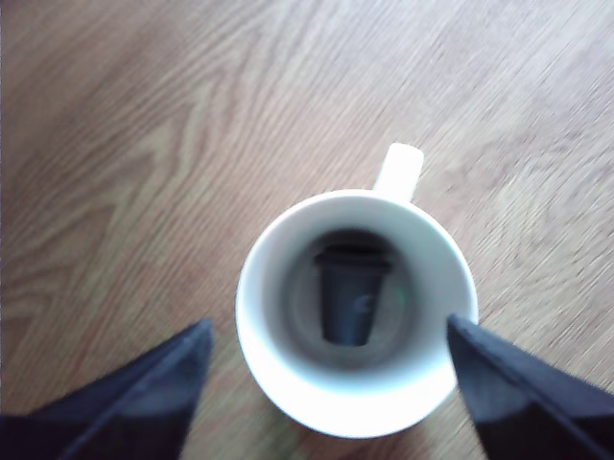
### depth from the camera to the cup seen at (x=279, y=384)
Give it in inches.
5.9

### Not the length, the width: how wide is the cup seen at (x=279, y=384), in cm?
8.2

